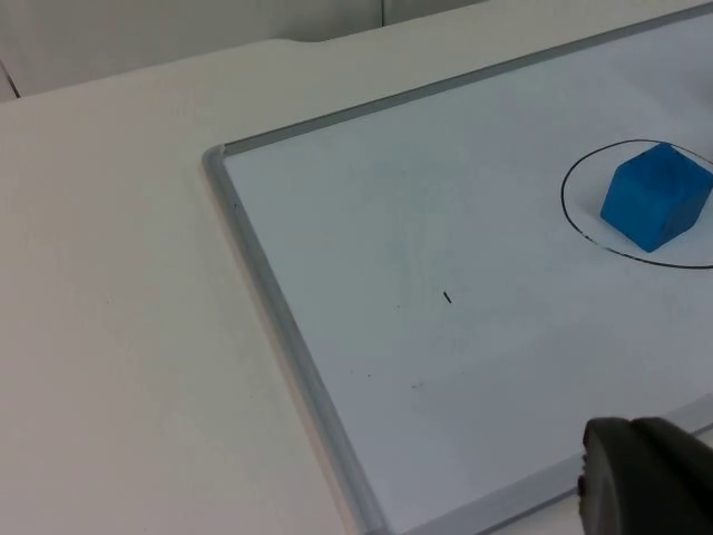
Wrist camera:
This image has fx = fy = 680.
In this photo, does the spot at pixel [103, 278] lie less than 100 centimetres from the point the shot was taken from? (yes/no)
Yes
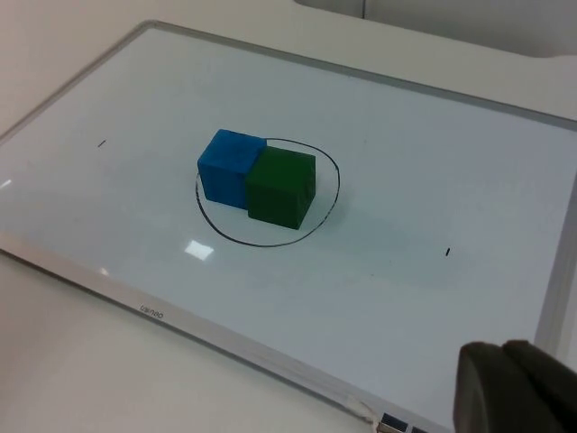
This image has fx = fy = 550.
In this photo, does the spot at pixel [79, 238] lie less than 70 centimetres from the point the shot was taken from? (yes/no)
Yes
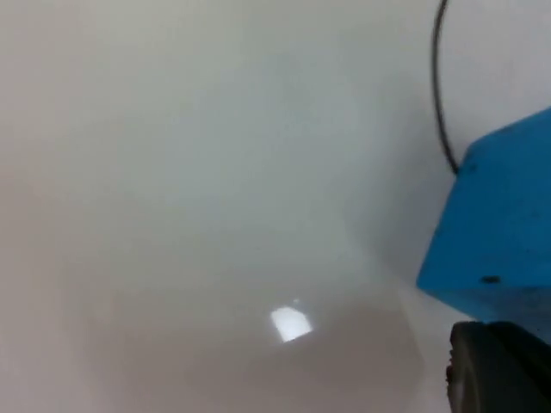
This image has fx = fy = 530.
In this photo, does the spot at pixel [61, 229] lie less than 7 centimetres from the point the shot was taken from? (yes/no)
No
